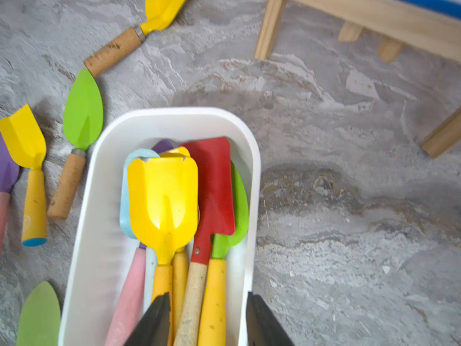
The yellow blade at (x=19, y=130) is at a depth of 0.318 m.
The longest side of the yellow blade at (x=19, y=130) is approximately 0.094 m.
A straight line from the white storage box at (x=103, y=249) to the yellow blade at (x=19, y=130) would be 0.247 m long.
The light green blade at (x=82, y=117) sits 0.299 m from the camera.
